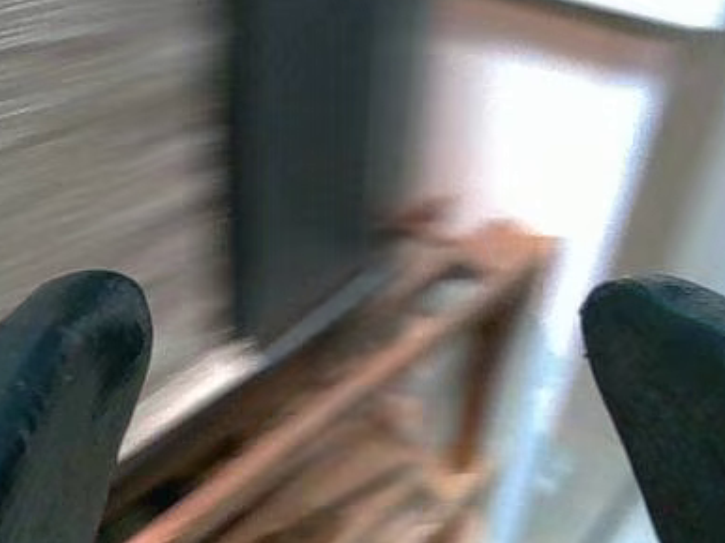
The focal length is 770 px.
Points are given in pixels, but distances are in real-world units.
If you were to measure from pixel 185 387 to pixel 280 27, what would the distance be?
128 mm

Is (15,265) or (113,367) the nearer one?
(113,367)

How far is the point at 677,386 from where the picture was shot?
0.272ft

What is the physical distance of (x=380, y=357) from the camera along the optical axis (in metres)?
0.370

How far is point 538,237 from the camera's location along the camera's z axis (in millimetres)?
455

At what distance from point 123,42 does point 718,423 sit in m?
0.167

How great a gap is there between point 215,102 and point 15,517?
0.181 metres

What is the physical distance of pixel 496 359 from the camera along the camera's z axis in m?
0.519

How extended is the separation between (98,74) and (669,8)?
0.874 ft

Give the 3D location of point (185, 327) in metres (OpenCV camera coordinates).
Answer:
(-0.060, 0.019, 0.258)

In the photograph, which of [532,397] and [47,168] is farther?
[532,397]

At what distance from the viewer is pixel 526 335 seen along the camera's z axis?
50.0 cm

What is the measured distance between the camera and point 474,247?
1.474ft

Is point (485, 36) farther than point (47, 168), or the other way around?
point (485, 36)

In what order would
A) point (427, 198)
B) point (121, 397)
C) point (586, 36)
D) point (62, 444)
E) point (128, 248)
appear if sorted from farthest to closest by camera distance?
point (427, 198), point (586, 36), point (128, 248), point (121, 397), point (62, 444)

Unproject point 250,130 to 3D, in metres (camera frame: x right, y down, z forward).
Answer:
(-0.036, -0.046, 0.244)

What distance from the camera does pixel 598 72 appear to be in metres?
0.388

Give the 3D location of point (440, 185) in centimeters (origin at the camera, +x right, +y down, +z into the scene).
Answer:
(4.9, -5.5, 48.9)

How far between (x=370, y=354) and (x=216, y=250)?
5.31 inches

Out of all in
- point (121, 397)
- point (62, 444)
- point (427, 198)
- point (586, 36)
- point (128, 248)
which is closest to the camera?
point (62, 444)

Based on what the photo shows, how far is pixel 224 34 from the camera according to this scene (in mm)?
218

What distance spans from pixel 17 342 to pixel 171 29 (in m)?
0.151

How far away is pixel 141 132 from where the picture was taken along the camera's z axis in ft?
0.685
